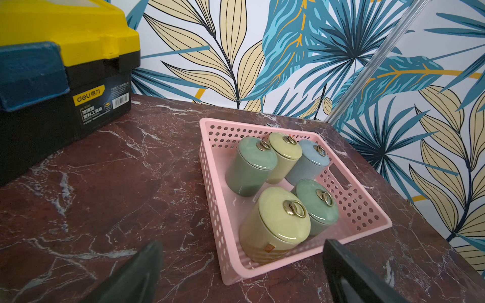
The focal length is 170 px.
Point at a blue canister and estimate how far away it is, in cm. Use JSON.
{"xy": [314, 161], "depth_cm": 37.0}
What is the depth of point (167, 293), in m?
0.204
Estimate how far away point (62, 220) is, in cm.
21.4
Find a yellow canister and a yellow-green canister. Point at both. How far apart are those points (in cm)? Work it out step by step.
Yellow canister: at (285, 145), depth ≈ 35.2 cm
Yellow-green canister: at (275, 226), depth ≈ 21.6 cm
Difference in the image plane ≈ 11.1 cm
Depth difference = 35.2 - 21.6 = 13.6 cm
Straight-line distance = √(difference in the image plane² + depth difference²) = √(11.1² + 13.6²) = 17.6 cm
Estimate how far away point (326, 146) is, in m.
0.453
